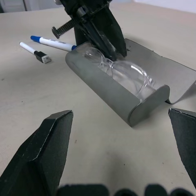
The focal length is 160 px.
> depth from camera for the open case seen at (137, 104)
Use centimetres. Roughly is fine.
15 cm or so.
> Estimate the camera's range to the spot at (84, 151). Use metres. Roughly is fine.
0.14 m, roughly.
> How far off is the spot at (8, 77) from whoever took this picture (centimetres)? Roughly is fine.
Around 24 cm.
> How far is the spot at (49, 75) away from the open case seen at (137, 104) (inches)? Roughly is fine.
~6 in
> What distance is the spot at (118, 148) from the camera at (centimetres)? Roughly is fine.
Approximately 15 cm.
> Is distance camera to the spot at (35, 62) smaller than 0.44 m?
Yes.
